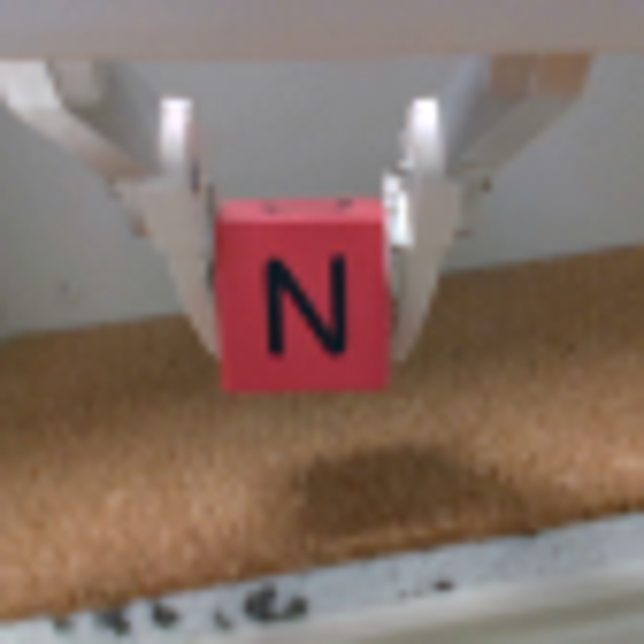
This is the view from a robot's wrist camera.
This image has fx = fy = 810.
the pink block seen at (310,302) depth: 16.9 cm
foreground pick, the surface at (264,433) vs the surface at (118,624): The surface at (118,624)
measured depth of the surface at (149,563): 16.8 cm
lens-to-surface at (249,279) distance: 16.7 cm
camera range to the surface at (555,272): 40.2 cm
